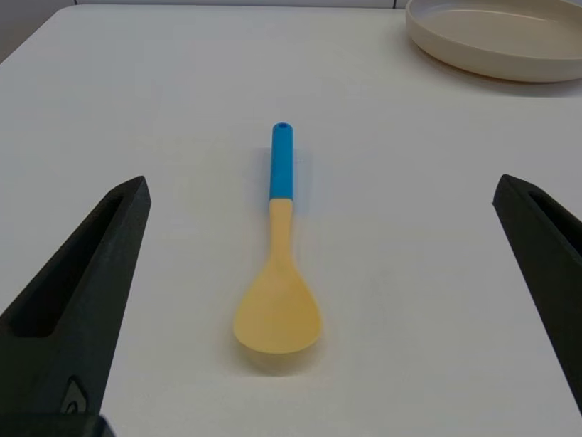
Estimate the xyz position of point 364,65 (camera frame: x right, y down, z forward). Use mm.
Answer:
(73, -152, 451)

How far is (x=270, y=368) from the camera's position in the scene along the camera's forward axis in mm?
208

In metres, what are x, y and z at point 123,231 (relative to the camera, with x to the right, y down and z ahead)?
(-0.036, 0.003, 0.100)

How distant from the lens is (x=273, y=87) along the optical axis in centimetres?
41.2

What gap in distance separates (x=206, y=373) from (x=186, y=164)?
164 mm

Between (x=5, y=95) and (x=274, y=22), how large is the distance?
293 millimetres

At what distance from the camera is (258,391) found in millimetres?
200

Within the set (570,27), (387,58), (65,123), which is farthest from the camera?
(570,27)

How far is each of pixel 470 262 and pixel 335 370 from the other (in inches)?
4.11

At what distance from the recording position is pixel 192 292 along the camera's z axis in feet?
0.785

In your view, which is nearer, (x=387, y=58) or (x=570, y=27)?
(x=387, y=58)

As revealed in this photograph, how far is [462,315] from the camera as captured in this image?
0.231 m

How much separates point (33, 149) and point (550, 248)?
1.133 feet

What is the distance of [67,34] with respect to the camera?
49.6 centimetres

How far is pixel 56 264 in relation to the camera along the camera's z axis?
0.086 meters

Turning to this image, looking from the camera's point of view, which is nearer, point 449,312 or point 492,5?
point 449,312

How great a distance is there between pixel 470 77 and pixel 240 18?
0.275 m

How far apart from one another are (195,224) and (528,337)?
19.0 cm

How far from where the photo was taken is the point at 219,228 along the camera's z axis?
0.276 metres

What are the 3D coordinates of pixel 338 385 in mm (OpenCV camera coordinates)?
(21, 73, 202)

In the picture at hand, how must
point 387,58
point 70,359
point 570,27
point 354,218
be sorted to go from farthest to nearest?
1. point 570,27
2. point 387,58
3. point 354,218
4. point 70,359

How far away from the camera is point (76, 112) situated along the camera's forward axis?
14.71 inches

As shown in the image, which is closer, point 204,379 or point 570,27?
point 204,379
